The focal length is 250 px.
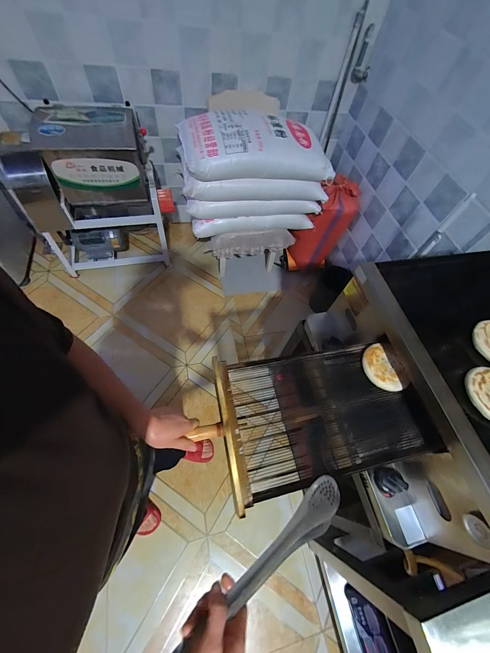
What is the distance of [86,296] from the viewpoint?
1507 mm

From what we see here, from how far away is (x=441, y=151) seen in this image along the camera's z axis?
3.700ft

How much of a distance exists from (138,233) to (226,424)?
164.9 cm

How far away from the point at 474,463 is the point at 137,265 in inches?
67.03

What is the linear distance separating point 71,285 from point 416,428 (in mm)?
1777

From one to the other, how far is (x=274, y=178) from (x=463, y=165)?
78.4 centimetres

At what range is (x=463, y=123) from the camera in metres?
1.036

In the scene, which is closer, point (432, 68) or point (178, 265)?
point (432, 68)

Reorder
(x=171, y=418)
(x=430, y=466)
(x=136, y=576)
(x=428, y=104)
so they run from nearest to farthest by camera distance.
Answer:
1. (x=171, y=418)
2. (x=430, y=466)
3. (x=136, y=576)
4. (x=428, y=104)

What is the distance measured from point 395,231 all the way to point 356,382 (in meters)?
1.110

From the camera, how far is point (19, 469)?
0.550 feet

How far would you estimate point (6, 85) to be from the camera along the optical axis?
1037 millimetres

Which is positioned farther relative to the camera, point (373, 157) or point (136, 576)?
point (373, 157)

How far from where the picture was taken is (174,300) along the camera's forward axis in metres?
1.587

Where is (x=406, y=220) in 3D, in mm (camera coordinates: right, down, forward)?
(824, -541, 1304)

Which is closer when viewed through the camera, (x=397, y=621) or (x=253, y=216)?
(x=397, y=621)

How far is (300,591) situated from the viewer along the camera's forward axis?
1003mm

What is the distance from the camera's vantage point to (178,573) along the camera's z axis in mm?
1001

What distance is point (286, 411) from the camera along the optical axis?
1.906ft

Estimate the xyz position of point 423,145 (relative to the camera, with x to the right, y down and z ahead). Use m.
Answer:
(0.832, -0.847, 1.191)

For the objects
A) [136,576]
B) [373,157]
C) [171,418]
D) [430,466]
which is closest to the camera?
[171,418]

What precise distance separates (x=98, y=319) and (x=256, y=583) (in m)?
1.457

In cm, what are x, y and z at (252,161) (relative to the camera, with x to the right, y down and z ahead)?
(3.5, -76.3, 118.0)
